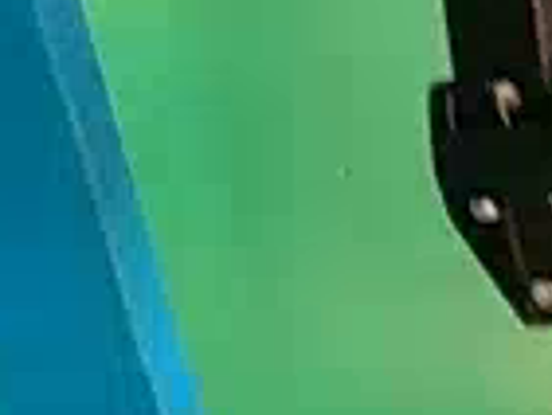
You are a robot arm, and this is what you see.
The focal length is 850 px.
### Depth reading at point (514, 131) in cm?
15.7

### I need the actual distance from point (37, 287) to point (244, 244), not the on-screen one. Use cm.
22.7

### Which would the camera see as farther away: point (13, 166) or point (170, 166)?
point (170, 166)

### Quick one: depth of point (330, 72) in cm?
58.5

